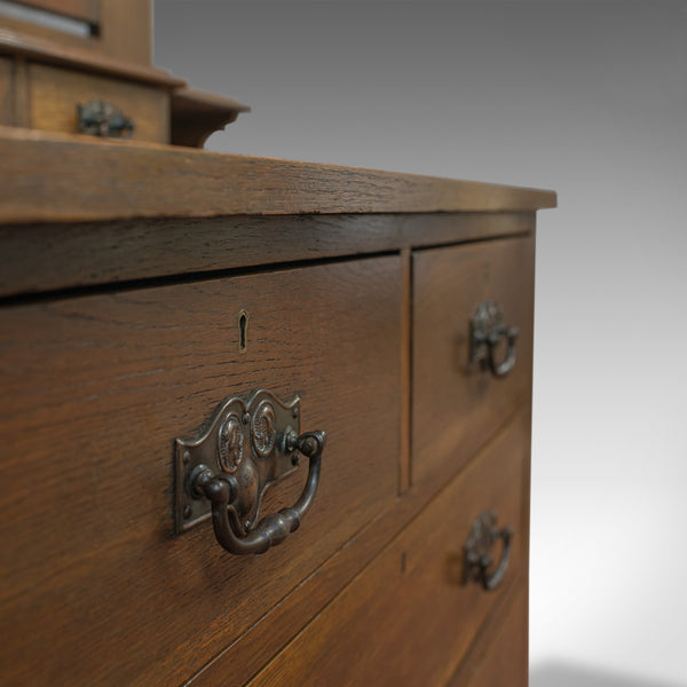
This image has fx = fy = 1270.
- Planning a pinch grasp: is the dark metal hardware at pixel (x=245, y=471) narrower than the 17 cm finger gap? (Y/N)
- Y
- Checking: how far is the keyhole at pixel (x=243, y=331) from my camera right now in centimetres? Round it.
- 72 cm
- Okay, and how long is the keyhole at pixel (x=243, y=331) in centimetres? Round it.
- 2 cm
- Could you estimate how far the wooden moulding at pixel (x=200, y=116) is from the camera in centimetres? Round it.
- 135 cm
